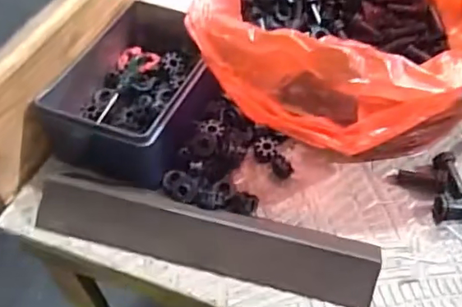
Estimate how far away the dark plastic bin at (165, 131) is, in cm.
43.7
